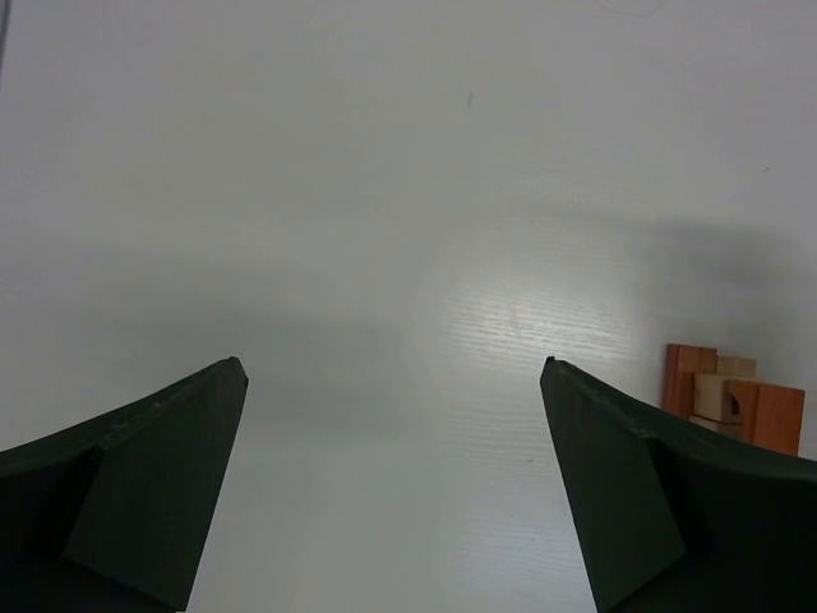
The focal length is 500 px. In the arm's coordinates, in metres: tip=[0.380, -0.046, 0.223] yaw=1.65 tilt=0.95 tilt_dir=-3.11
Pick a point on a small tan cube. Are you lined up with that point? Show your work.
Small tan cube: at (716, 405)
Spot straight below the gripper: (387, 357)
Gap right in the image ≈ 0.220 m
Gap up in the image ≈ -0.036 m
Image right, in the arm's axes = (cos(yaw), sin(yaw)) = (cos(1.65), sin(1.65)) = (-0.079, 0.997)
Image up, in the arm's axes = (-sin(yaw), cos(yaw)) = (-0.997, -0.079)
Move = gap right * image right + gap up * image up = 0.220 * (-0.079, 0.997) + (-0.036) * (-0.997, -0.079) = (0.019, 0.222) m
Target = tip + move = (0.380, -0.046) + (0.019, 0.222) = (0.399, 0.176) m
Distance to move = sqrt(0.019^2 + 0.222^2) = 0.223 m
Lined up (within 0.02 m)? 0.223 >= 0.02, so no
